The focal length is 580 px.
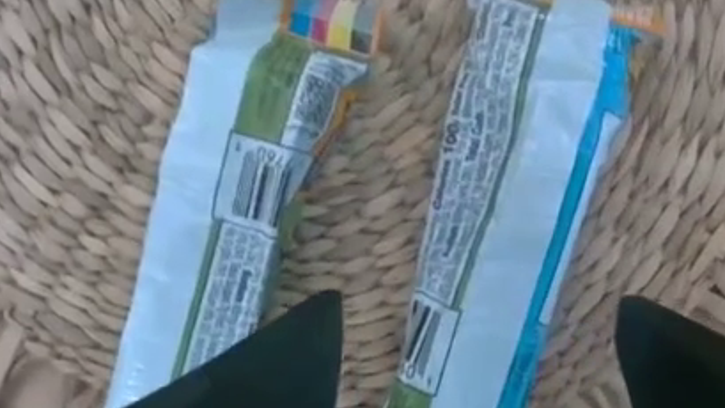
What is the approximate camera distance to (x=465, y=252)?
122mm

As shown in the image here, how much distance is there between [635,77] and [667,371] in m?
0.073

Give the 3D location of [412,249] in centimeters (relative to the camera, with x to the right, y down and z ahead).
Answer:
(1.3, 1.1, 13.9)

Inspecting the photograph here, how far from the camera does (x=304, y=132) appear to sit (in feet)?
0.416

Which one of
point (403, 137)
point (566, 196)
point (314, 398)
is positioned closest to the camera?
point (314, 398)

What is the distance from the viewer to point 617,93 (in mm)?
113

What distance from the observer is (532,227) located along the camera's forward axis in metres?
0.116

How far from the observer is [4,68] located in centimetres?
15.9

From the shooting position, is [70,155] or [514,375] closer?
[514,375]

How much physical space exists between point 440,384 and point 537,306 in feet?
0.089

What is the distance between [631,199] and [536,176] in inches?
1.20

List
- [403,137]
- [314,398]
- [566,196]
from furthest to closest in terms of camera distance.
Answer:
1. [403,137]
2. [566,196]
3. [314,398]

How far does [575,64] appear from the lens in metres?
0.114

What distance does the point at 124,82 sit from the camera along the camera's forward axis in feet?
0.503

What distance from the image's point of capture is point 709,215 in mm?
125

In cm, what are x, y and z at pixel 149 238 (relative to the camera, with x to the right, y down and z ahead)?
(-4.6, 0.8, 13.0)

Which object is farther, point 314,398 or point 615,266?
point 615,266

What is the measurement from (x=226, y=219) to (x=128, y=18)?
0.204 ft

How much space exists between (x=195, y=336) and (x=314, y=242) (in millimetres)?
35

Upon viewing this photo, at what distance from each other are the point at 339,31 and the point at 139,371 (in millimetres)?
88

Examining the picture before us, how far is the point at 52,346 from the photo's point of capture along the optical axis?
0.161 metres

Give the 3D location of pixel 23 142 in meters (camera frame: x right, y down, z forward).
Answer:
(-0.087, -0.016, 0.160)

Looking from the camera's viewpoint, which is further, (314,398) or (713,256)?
(713,256)
